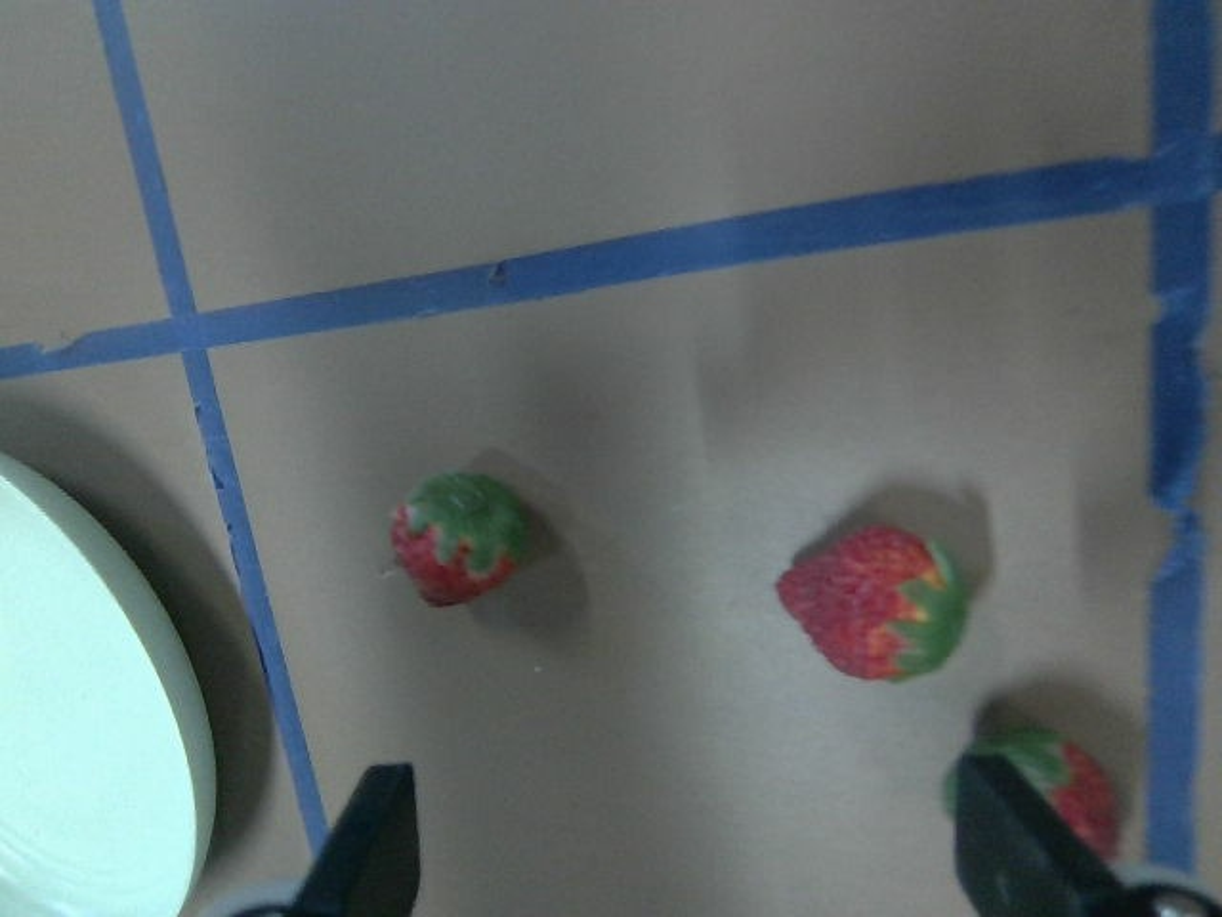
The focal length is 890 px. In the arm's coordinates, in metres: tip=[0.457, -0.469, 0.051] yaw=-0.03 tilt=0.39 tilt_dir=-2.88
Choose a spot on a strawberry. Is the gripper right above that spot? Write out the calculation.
Strawberry: at (881, 600)
Spot straight below the gripper: (751, 658)
Offset right in the picture ≈ 0.031 m
Offset up in the picture ≈ 0.029 m
Picture right, in the arm's axes = (cos(yaw), sin(yaw)) = (cos(-0.03), sin(-0.03)) = (1.000, -0.030)
Picture up, in the arm's axes = (-sin(yaw), cos(yaw)) = (0.030, 1.000)
Move = offset right * picture right + offset up * picture up = 0.031 * (1.000, -0.030) + 0.029 * (0.030, 1.000) = (0.032, 0.028) m
Goal = tip + move = (0.457, -0.469) + (0.032, 0.028) = (0.489, -0.441) m
Distance to move = sqrt(0.032^2 + 0.028^2) = 0.043 m
Lined up (within 0.02 m)? 0.043 >= 0.02, so no
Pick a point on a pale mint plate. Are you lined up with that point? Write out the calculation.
Pale mint plate: at (107, 765)
Spot straight below the gripper: (751, 658)
Offset right in the picture ≈ -0.221 m
Offset up in the picture ≈ -0.070 m
Picture right, in the arm's axes = (cos(yaw), sin(yaw)) = (cos(-0.03), sin(-0.03)) = (1.000, -0.030)
Picture up, in the arm's axes = (-sin(yaw), cos(yaw)) = (0.030, 1.000)
Move = offset right * picture right + offset up * picture up = -0.221 * (1.000, -0.030) + (-0.070) * (0.030, 1.000) = (-0.223, -0.063) m
Goal = tip + move = (0.457, -0.469) + (-0.223, -0.063) = (0.234, -0.532) m
Distance to move = sqrt((-0.223)^2 + (-0.063)^2) = 0.232 m
Lined up (within 0.02 m)? 0.232 >= 0.02, so no
